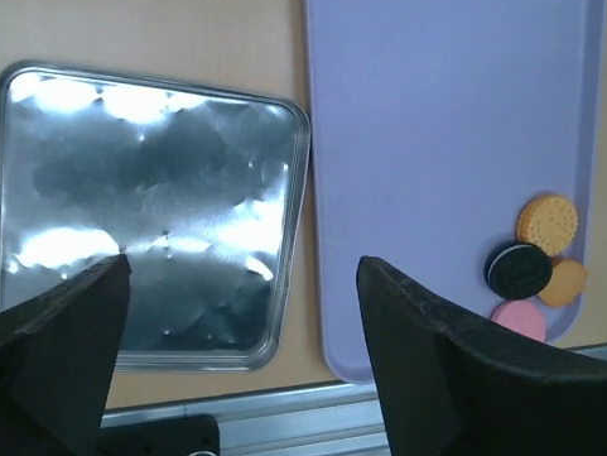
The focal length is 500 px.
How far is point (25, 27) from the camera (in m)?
0.273
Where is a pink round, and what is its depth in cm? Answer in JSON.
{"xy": [520, 317], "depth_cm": 37.8}
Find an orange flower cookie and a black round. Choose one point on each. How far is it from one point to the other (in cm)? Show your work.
Orange flower cookie: at (549, 217), depth: about 36.5 cm
Black round: at (518, 267), depth: about 36.0 cm
Gap in the image plane: about 4.5 cm
Depth gap = 36.5 - 36.0 = 0.5 cm
Total distance = sqrt(gap in the image plane^2 + depth gap^2) = sqrt(4.5^2 + 0.5^2) = 4.5 cm
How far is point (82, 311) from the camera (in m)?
0.118
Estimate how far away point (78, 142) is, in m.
0.290
